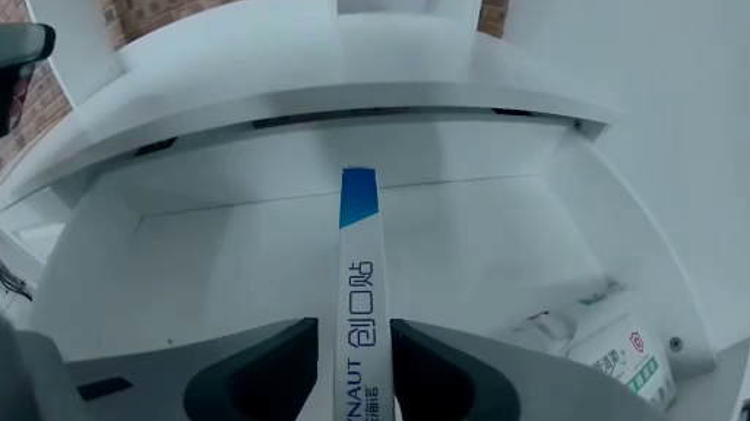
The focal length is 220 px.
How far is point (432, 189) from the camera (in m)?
0.208
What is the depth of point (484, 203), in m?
0.203
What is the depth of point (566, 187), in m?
0.196
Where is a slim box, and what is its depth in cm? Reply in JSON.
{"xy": [364, 326], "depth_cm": 8.5}
